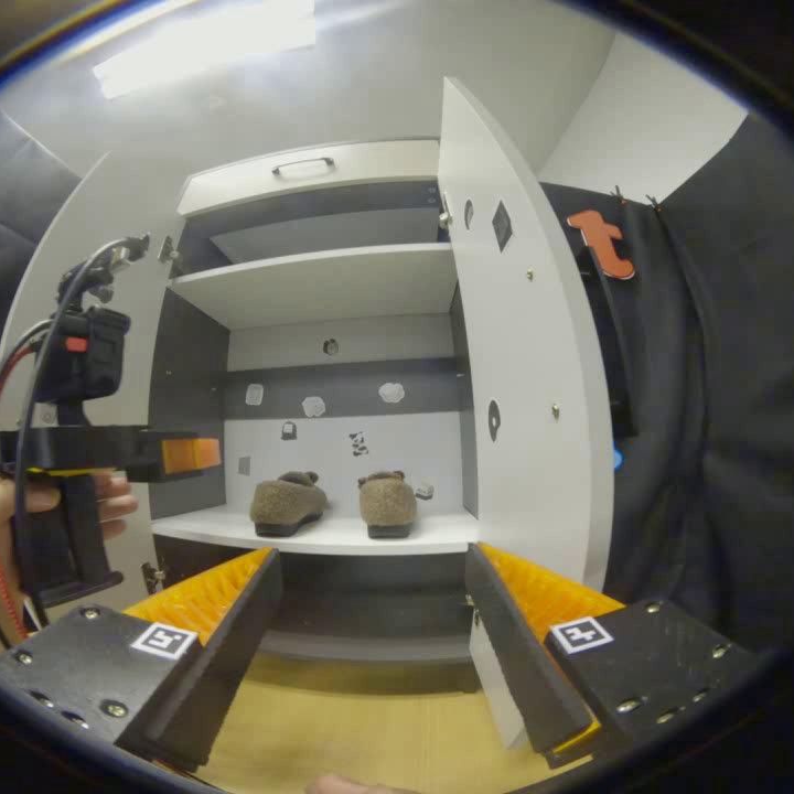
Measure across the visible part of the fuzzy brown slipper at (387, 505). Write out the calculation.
True size ~ 7.0 cm
Edges: (361, 507), (415, 503)
Size in pixels = sqrt((415 - 361)**2 + (507 - 503)**2) = 54 px
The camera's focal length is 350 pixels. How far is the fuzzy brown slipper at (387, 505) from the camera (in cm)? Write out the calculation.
Depth = focal length * true size / size in pixels = 350 * 7.0 / 54 = 45.4 cm
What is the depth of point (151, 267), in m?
0.452
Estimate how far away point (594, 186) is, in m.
1.143
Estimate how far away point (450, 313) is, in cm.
69.7
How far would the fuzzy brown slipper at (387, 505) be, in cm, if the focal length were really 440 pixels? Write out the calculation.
Depth = focal length * true size / size in pixels = 440 * 7.0 / 54 = 57.0 cm
